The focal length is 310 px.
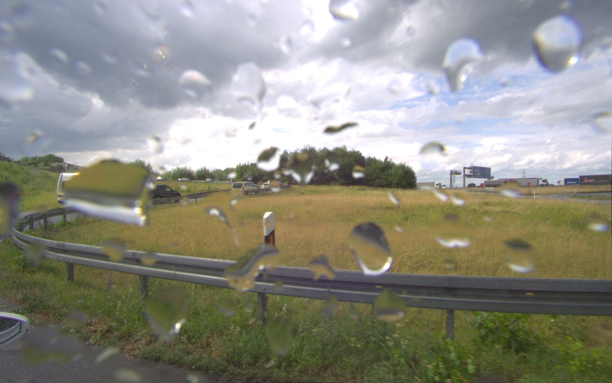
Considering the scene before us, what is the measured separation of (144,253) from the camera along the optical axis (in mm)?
8668

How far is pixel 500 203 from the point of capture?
29311mm

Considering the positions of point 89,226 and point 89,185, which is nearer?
point 89,226

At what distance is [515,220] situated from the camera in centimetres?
2112

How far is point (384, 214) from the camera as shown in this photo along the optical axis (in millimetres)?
24952

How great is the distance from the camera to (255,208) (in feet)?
85.5

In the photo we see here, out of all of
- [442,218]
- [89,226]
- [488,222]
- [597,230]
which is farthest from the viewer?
[442,218]

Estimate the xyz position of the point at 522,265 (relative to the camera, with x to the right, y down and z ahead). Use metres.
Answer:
(5.10, 1.55, 7.39)

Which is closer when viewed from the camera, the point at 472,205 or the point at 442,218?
the point at 442,218

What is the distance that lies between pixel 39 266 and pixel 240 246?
16.5 feet

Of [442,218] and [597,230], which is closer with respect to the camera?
[597,230]

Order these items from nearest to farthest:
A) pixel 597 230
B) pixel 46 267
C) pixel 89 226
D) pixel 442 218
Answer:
pixel 46 267, pixel 89 226, pixel 597 230, pixel 442 218

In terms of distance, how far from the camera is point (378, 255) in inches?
348

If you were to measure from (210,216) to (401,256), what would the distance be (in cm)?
1486

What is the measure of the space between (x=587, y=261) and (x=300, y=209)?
20.3 metres

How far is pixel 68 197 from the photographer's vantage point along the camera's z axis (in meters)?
21.4

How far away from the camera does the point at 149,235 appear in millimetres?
10910

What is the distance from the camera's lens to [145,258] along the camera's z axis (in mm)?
7892

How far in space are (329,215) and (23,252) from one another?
19.5m

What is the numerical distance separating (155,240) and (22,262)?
12.9ft

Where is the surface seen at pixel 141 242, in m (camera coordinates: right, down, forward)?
(-5.35, 1.39, 10.13)

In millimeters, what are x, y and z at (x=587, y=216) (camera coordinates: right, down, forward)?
(17455, 1137, 19417)

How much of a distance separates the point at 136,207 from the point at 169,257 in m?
15.9
